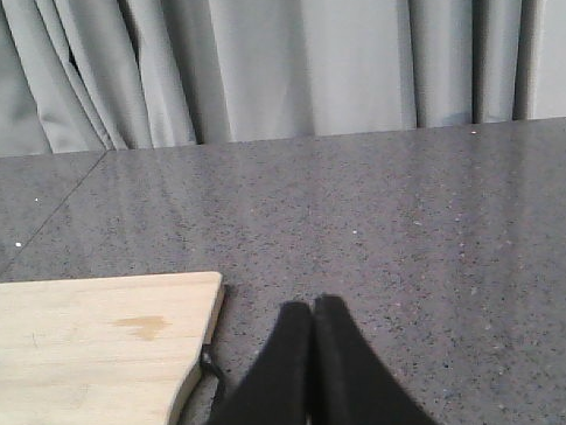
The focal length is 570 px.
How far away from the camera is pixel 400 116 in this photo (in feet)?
2.39

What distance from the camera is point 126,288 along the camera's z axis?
1.554 feet

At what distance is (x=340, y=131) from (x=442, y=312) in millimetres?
377

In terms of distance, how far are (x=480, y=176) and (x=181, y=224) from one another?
1.042 ft

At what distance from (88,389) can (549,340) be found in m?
0.31

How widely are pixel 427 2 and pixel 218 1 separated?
0.806ft

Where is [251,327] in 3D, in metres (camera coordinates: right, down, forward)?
(-0.023, 0.087, 0.439)

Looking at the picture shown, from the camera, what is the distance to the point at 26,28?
2.304 ft

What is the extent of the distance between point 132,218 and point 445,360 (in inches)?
14.20

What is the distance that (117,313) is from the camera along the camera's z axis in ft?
1.47

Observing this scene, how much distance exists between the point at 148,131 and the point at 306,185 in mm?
264

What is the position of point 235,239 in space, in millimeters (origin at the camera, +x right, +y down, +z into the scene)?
(-45, 26, 551)

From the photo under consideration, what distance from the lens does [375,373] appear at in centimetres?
8.5

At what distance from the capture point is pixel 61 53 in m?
0.71

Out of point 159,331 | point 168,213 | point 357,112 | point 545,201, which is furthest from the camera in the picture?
point 357,112

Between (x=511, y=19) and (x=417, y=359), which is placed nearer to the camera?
(x=417, y=359)

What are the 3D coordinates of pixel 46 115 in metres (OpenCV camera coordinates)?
(-0.312, -0.130, 0.776)

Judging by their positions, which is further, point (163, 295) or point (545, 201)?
point (545, 201)

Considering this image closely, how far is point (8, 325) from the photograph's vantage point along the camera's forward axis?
45.4 centimetres

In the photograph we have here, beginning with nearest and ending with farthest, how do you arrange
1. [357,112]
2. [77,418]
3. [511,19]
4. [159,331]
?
[77,418] < [159,331] < [511,19] < [357,112]

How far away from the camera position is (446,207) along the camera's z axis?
55.4cm

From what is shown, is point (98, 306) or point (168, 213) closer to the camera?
point (98, 306)

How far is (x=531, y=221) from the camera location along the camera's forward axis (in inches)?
20.28
